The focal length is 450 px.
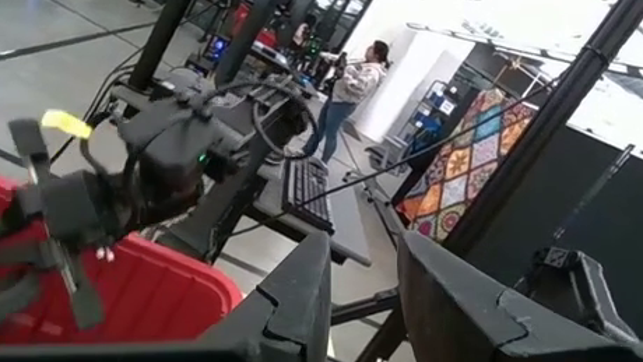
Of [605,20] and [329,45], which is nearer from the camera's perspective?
[605,20]

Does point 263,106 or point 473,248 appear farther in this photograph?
point 473,248

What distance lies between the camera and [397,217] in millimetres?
4575

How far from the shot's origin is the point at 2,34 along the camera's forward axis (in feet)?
11.591

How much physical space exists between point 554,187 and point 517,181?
2.925 metres

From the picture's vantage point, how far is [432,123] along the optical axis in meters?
5.184

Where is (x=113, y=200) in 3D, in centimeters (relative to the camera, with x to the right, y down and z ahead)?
(-16.5, 1.5, 36.0)

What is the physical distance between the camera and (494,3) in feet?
15.822

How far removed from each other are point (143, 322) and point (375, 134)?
5157mm

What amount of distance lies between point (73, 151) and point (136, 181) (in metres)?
2.712

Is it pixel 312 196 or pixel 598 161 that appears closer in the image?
pixel 312 196

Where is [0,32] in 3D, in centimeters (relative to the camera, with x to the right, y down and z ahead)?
(-256.1, -118.2, 354.2)

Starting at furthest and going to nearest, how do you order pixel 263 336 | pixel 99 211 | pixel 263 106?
pixel 263 106, pixel 99 211, pixel 263 336

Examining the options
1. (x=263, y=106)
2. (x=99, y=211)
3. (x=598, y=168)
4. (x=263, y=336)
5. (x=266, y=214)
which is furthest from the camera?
(x=598, y=168)

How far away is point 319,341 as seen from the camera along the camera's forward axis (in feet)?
0.247

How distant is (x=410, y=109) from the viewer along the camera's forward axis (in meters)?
5.368

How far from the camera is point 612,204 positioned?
281.8cm

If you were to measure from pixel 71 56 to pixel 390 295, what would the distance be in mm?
4165

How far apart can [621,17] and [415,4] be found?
506.4 centimetres

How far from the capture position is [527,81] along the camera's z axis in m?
4.776

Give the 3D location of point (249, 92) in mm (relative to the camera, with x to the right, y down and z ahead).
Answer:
(-85, -104, 531)

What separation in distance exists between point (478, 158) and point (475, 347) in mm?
3901

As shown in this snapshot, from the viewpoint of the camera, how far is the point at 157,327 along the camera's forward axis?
539 millimetres
